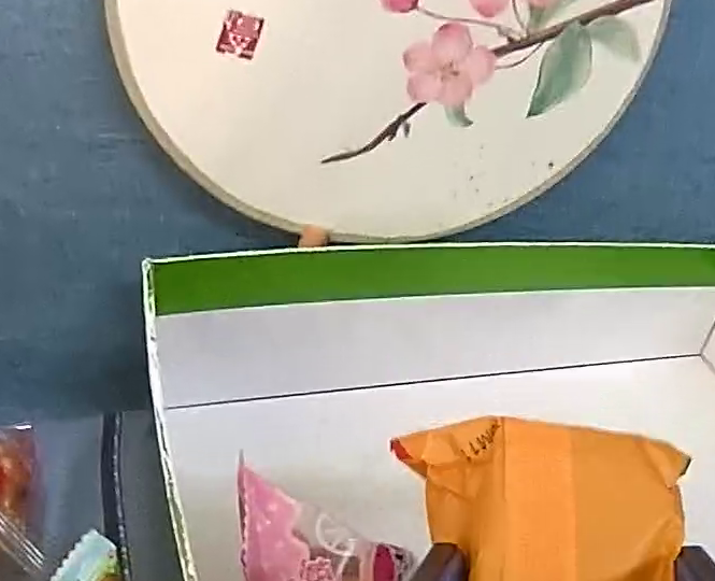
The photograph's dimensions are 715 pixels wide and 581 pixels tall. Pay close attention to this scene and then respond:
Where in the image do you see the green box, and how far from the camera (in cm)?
[439, 274], 31.2 cm

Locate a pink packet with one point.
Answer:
(288,543)

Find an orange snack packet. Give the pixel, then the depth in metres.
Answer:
(558, 552), 0.132 metres

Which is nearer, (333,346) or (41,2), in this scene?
(41,2)

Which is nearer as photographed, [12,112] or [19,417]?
[12,112]

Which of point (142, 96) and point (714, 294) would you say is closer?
point (142, 96)

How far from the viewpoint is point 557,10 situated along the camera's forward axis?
276 millimetres

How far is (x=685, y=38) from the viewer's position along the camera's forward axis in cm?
32.5

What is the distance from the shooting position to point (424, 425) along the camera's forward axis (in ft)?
1.047

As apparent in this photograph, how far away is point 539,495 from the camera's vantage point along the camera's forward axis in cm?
14.0

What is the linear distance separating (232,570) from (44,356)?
114mm

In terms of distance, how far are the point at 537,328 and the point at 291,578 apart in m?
0.186

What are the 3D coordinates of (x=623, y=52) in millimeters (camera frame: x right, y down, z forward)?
(98, -94, 289)

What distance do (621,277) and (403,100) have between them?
132 mm

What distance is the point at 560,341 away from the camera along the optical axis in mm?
350

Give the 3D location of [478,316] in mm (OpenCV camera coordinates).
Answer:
(50, 11, 328)

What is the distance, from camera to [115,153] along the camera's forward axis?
0.278 m

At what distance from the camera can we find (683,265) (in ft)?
1.136

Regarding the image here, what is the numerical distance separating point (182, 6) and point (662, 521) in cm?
21.3

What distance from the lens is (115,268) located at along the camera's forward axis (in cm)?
29.4
